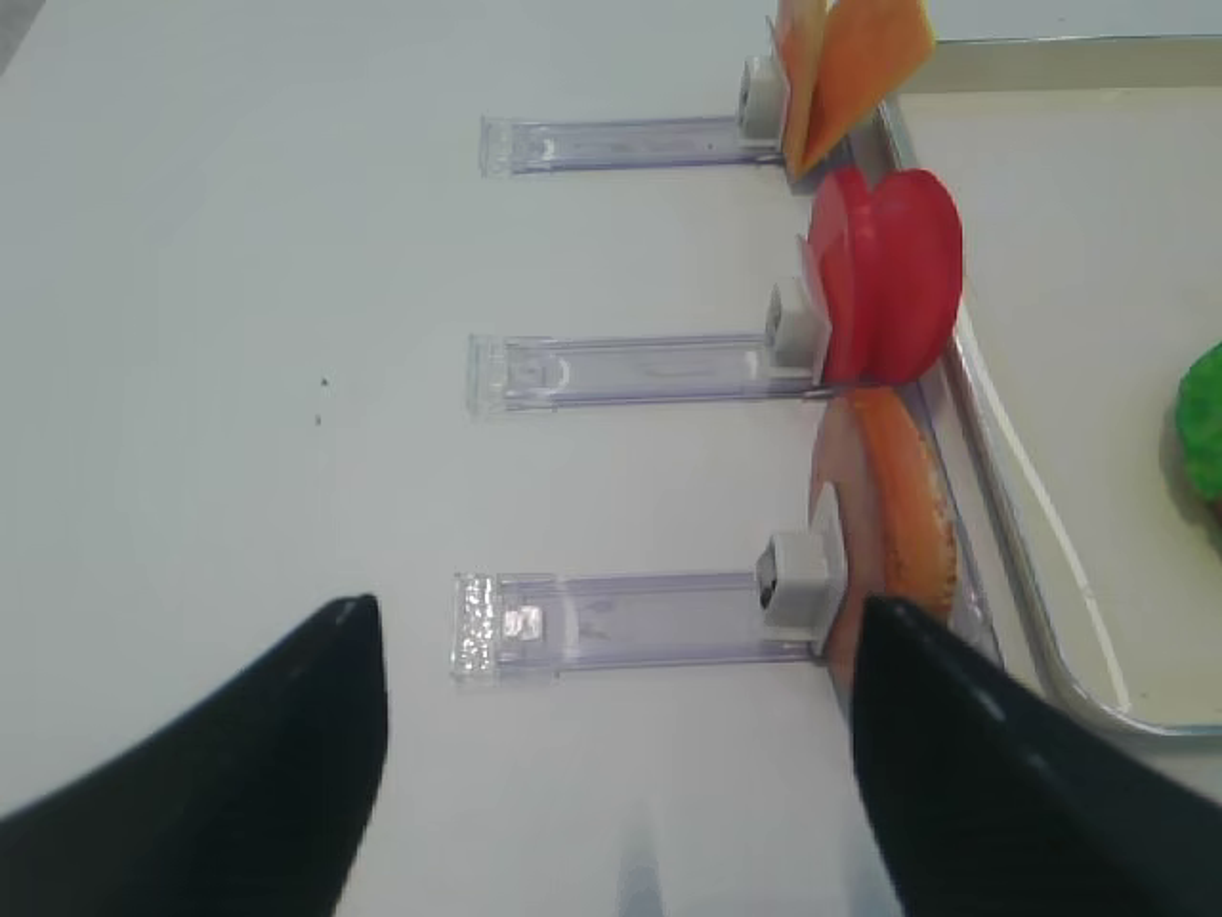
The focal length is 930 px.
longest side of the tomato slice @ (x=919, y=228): 3 inches.
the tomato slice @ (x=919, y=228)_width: 1 inch.
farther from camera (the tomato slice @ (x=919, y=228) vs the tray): The tray.
